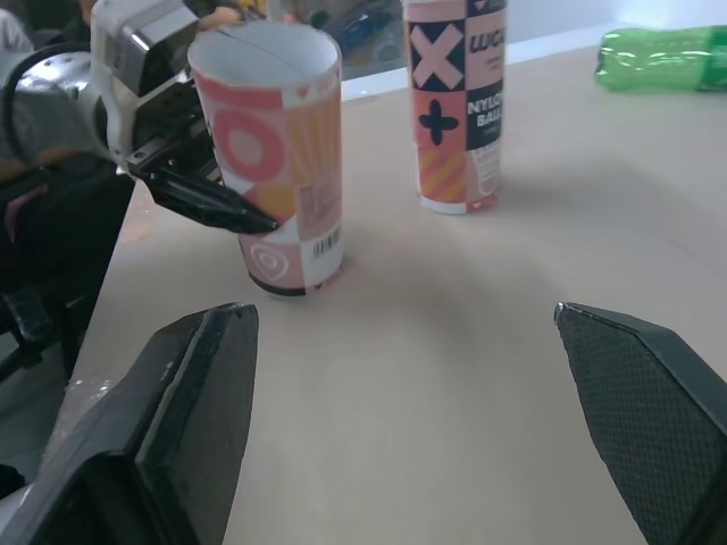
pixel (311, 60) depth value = 21.0 cm.
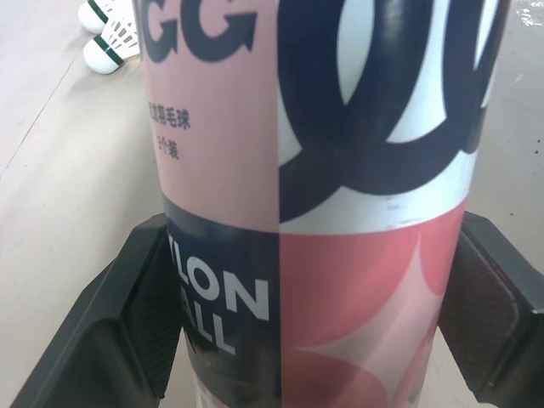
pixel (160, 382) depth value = 6.8 cm.
